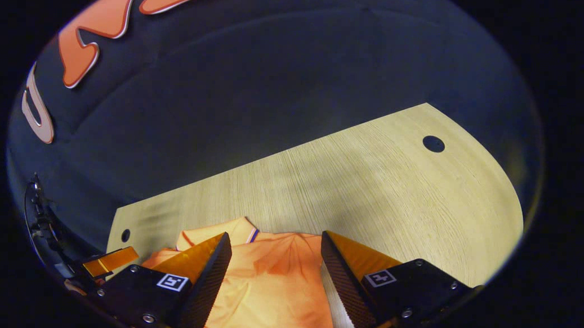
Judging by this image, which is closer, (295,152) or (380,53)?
(380,53)

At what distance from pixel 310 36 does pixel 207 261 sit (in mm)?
306

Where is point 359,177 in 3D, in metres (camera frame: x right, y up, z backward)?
(0.112, -0.025, -0.286)

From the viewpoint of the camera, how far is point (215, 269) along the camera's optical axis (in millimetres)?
93

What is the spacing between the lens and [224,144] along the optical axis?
1.038ft

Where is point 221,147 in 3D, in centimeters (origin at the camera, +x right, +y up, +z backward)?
(-13.3, 3.5, -32.0)

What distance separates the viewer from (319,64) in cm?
23.7

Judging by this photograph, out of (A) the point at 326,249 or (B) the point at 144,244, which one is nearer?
(A) the point at 326,249

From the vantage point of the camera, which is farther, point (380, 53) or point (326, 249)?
point (380, 53)

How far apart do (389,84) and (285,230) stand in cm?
36.9

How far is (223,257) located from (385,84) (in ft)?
1.309

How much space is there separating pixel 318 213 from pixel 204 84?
0.277 m

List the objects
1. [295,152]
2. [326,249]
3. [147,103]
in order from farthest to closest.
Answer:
[295,152] > [147,103] > [326,249]

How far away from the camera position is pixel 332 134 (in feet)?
1.214

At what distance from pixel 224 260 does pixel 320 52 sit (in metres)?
0.308

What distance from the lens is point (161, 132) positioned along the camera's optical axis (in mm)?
245

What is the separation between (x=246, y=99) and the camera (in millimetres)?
255

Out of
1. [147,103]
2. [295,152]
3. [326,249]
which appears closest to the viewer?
[326,249]

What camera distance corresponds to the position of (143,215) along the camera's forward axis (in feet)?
1.201

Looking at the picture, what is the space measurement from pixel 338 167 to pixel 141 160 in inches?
15.26

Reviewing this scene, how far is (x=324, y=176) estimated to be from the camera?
0.308 m

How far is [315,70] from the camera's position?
243 millimetres

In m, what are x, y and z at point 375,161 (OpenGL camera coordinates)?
(0.147, 0.005, -0.294)
